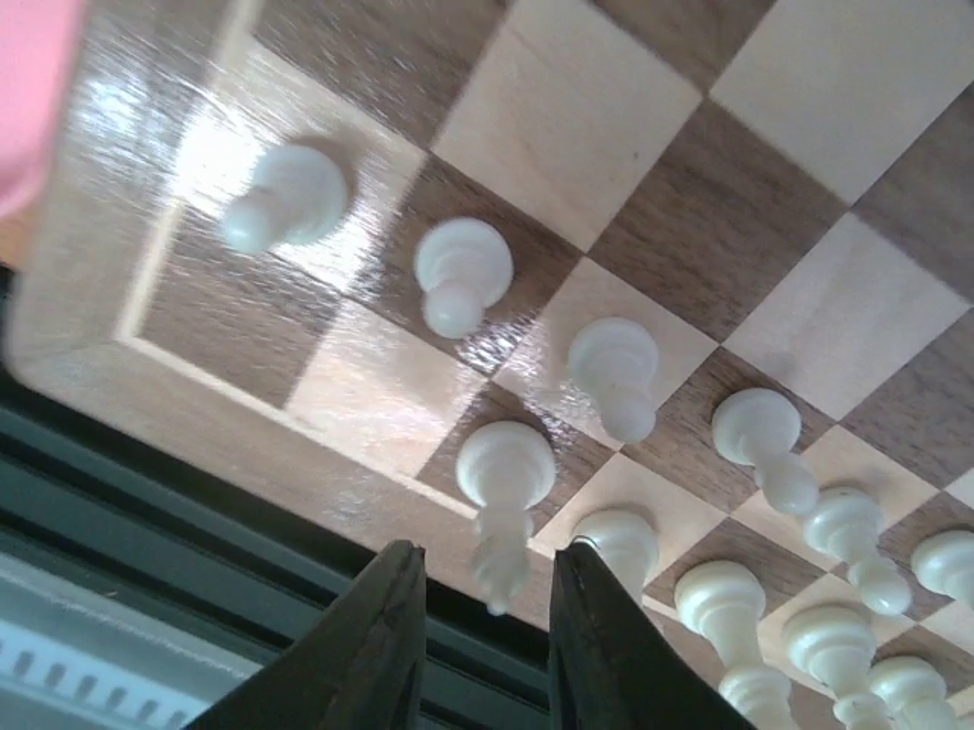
Test item: indicate whether the small glossy white pawn located at (x=755, y=425) is located left or right of the gripper. right
For the hand to aim right at the small glossy white pawn located at (x=755, y=425), up or down according to its camera? up
How far forward must the end effector still travel before its fingertips draw even with the small glossy white pawn located at (x=755, y=425)? Answer in cm. 2.2 cm
